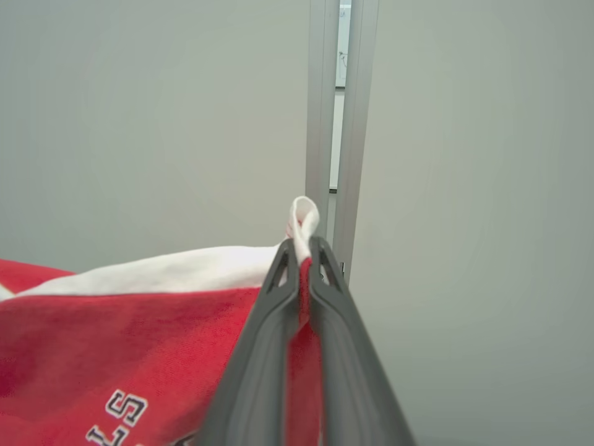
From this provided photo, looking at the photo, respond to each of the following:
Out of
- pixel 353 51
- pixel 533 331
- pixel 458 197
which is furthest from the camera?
pixel 533 331

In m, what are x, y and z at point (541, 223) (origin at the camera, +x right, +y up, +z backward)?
(0.355, -0.001, -0.440)

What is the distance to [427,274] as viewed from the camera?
0.49 meters

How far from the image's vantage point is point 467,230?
45.9cm

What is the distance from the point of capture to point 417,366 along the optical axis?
55.1cm

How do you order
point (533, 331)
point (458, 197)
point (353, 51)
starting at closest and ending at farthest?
point (353, 51), point (458, 197), point (533, 331)

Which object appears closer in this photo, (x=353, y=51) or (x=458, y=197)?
(x=353, y=51)

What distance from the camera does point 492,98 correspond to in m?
0.40

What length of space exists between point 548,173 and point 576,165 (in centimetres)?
3.7

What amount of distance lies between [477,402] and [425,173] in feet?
1.46

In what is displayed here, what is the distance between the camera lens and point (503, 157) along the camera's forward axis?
0.42m

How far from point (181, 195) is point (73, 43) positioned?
0.28m

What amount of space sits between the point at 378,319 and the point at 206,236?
1.084ft

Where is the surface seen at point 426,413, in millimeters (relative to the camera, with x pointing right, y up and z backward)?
(249, -366, -582)

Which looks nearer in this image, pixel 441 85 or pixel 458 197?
pixel 441 85

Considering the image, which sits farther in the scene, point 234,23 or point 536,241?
point 536,241

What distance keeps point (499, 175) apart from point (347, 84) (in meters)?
0.25

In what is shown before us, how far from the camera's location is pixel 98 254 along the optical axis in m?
0.57

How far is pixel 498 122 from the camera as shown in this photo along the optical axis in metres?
0.41

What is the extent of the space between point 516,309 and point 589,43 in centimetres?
38.4

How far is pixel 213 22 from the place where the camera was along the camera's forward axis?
41.3cm

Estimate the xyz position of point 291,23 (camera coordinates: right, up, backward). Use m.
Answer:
(-0.007, 0.267, -0.402)

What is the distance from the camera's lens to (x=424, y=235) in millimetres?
471
